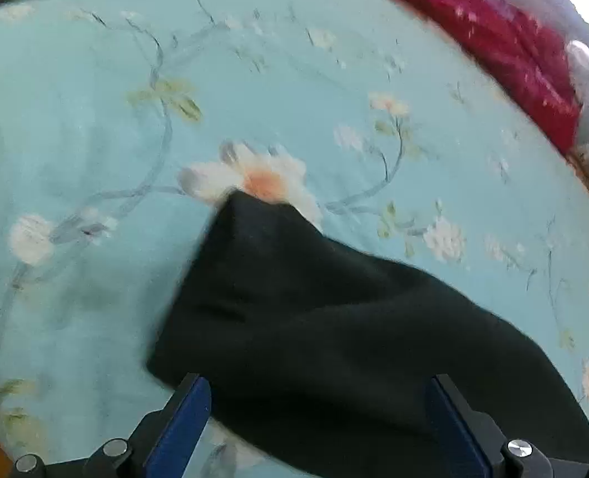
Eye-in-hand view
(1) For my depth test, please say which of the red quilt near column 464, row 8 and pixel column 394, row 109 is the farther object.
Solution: The red quilt near column 464, row 8 lies farther out.
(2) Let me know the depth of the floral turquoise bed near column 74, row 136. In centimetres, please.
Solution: 21.5 cm.
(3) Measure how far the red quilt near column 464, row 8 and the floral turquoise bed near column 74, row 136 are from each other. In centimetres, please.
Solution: About 95.4 cm.
